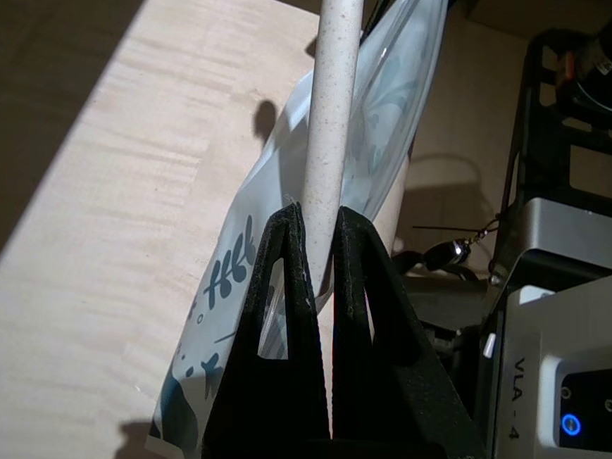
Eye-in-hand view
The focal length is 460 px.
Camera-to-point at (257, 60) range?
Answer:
Its depth is about 0.308 metres.
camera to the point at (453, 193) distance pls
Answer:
I'd say 1.252 metres.
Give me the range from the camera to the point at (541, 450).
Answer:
0.316 metres from the camera.
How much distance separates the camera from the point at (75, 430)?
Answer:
About 0.209 metres from the camera.
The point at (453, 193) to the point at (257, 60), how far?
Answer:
1.035 metres or so.
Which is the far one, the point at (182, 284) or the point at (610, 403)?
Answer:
That would be the point at (610, 403).
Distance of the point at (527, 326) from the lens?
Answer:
0.375 metres.
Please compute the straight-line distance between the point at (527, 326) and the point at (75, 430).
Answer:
Roughly 0.331 metres in a straight line.
